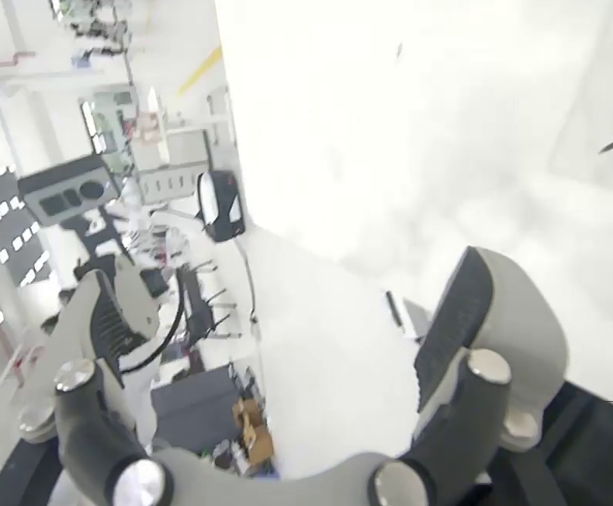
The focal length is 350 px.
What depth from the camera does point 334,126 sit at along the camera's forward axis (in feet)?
1.218

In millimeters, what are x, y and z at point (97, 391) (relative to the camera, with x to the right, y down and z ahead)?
(-49, 32, 77)

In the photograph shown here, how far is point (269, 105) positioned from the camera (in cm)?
50.6

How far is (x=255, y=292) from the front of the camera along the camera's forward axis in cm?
345.7

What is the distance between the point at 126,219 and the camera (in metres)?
2.719

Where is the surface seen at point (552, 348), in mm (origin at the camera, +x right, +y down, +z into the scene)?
(53, 21, 81)

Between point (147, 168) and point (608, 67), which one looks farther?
point (147, 168)

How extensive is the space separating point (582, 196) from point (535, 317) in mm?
147

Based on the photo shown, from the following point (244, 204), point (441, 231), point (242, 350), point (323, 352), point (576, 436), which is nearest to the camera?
point (441, 231)

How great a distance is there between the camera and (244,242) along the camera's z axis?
3.380 meters

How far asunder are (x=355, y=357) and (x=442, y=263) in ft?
5.711

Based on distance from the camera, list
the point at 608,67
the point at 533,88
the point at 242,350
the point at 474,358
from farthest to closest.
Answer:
the point at 242,350 > the point at 533,88 > the point at 608,67 > the point at 474,358

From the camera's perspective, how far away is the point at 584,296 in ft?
0.666

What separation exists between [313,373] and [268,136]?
7.611ft

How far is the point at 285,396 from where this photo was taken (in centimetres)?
343.8

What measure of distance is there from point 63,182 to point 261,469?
499.6cm

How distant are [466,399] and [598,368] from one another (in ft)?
0.617

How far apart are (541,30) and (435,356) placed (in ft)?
0.625

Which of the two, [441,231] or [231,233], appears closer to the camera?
[441,231]

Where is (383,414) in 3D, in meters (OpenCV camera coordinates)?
(0.376, 0.816, 1.810)

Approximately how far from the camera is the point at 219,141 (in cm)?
323.2

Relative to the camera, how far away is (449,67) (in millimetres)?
236

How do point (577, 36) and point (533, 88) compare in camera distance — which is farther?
point (533, 88)
